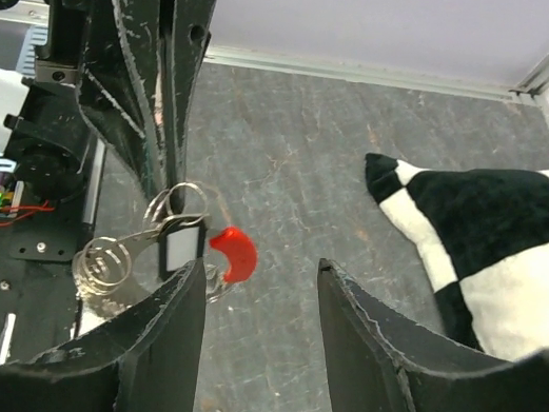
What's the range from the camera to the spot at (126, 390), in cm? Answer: 6.3
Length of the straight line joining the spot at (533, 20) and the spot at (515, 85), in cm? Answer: 13.6
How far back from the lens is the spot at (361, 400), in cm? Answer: 7.9
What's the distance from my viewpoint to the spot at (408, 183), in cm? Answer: 60.0
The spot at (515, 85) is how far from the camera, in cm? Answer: 84.1
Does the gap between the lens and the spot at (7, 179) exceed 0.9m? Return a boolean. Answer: false
